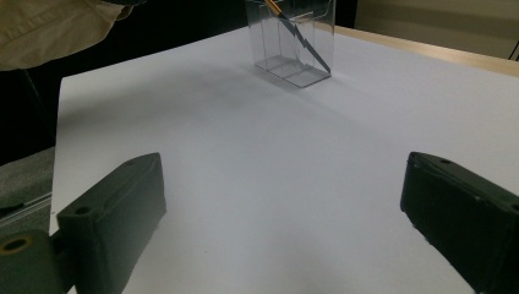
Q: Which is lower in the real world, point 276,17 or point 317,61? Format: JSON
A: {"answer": "point 317,61"}
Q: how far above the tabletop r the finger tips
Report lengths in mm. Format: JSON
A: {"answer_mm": 92}
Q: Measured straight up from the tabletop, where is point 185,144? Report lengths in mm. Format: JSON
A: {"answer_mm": 0}
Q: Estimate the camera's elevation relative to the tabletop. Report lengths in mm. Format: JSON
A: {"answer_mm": 167}
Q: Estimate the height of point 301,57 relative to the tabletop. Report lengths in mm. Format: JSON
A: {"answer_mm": 41}
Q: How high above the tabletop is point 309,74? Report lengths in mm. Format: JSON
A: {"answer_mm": 16}
